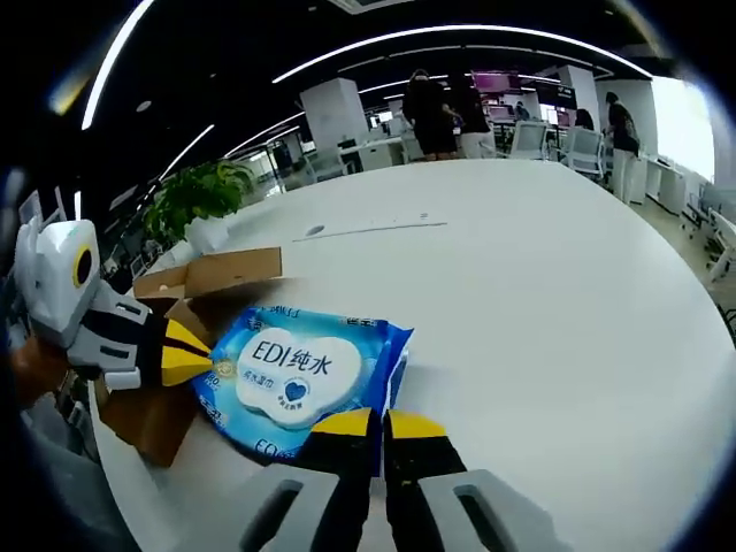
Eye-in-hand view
the spot at pixel (255, 315) camera depth: 21.3 centimeters
the spot at pixel (232, 327) depth estimate: 20.1 centimeters
camera range to the spot at pixel (588, 299): 17.0 centimeters
the spot at pixel (408, 242) depth value: 33.1 centimeters
depth difference (the spot at pixel (528, 122) farther than the spot at pixel (524, 350)): 124.0 centimeters
depth reading for the spot at pixel (473, 155): 212.6 centimeters
